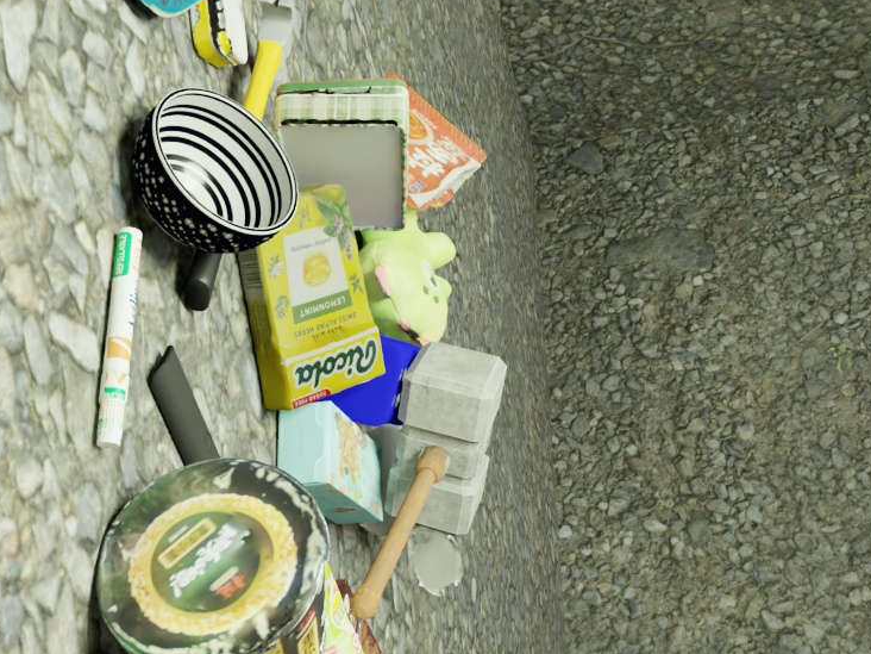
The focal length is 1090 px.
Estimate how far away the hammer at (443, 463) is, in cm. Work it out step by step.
Edges: (435, 343), (368, 620)
Physical size across the line of sight ≈ 24.6 cm
Size in pixels = √((435 - 368)² + (620 - 343)²) = 285 px
Distance from the camera = focal length · physical size / size in pixels = 1090 · 24.6 / 285 = 94.1 cm
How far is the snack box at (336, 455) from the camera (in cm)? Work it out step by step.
Edges: (329, 401), (329, 521)
Physical size across the line of sight ≈ 11.1 cm
Size in pixels = 521 - 401 = 120 px
Distance from the camera = focal length · physical size / size in pixels = 1090 · 11.1 / 120 = 100.8 cm
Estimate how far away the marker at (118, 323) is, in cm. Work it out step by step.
Edges: (130, 227), (107, 447)
Physical size across the line of sight ≈ 13.8 cm
Size in pixels = √((130 - 107)² + (447 - 227)²) = 221 px
Distance from the camera = focal length · physical size / size in pixels = 1090 · 13.8 / 221 = 68.1 cm
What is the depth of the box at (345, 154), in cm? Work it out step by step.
Edges: (356, 80), (356, 228)
Physical size across the line of sight ≈ 13.5 cm
Size in pixels = 228 - 80 = 148 px
Distance from the camera = focal length · physical size / size in pixels = 1090 · 13.5 / 148 = 99.4 cm
